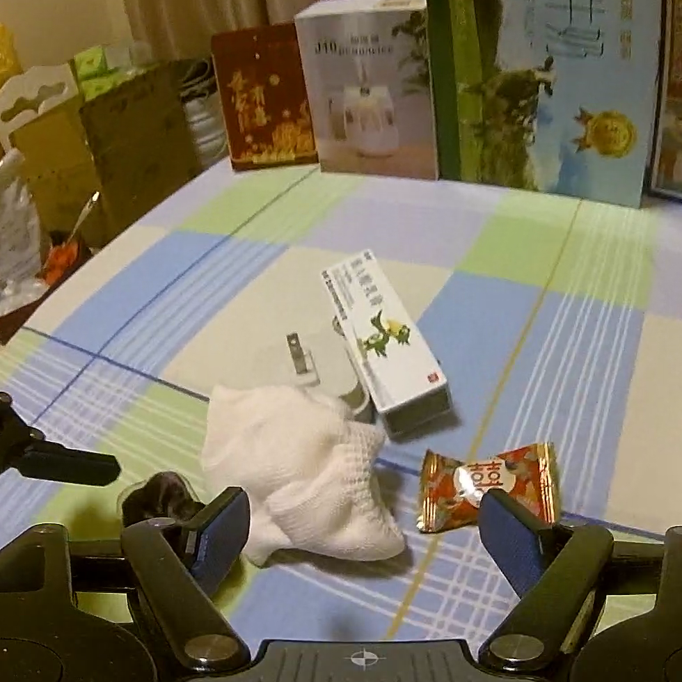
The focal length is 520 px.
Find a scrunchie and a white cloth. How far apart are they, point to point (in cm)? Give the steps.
Scrunchie: pixel (160, 494), depth ≈ 22.5 cm
White cloth: pixel (310, 470), depth ≈ 22.1 cm
Difference across the image ≈ 7.3 cm
Depth difference = 22.5 - 22.1 = 0.4 cm
Total distance = sqrt(difference across the image^2 + depth difference^2) = sqrt(7.3^2 + 0.4^2) = 7.3 cm
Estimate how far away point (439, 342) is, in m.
0.329
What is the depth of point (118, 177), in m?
1.033
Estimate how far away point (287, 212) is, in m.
0.482
